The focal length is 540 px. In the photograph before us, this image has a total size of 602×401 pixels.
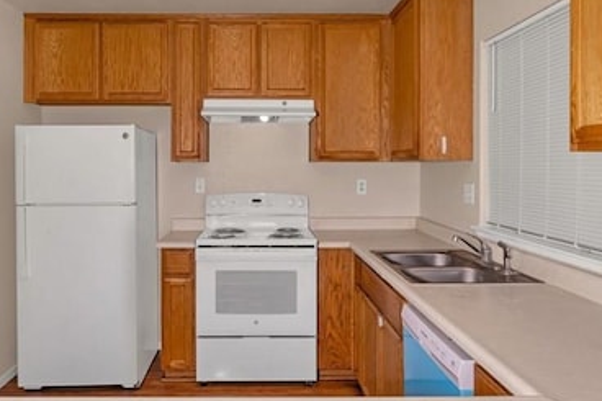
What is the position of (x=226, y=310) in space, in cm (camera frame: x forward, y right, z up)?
(331, -45, -66)

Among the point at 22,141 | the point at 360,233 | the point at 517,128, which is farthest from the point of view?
the point at 360,233

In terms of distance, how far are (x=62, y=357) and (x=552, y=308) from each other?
8.78 feet

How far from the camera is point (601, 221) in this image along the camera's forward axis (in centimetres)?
198

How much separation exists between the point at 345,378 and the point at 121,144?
1.97 metres

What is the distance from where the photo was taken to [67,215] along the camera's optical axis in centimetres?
314

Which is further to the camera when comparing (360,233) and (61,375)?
(360,233)

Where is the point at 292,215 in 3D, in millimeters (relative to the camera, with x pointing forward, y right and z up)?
(3871, -67, -101)

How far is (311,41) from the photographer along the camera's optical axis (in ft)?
11.8

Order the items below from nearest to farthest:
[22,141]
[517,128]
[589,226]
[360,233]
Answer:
[589,226] < [517,128] < [22,141] < [360,233]

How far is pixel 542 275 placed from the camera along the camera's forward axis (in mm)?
2216

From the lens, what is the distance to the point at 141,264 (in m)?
3.36

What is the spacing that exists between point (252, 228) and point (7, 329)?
1676mm

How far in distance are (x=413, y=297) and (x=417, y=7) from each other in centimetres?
175

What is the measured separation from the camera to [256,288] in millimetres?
3300

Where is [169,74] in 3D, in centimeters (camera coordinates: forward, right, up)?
(356, -88, 84)

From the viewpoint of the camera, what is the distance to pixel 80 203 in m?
3.14

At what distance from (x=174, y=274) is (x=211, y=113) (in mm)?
1030

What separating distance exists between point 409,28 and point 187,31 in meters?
1.45

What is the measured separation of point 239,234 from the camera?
3555mm

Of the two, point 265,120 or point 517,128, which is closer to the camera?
point 517,128

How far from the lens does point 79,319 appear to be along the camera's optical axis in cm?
319
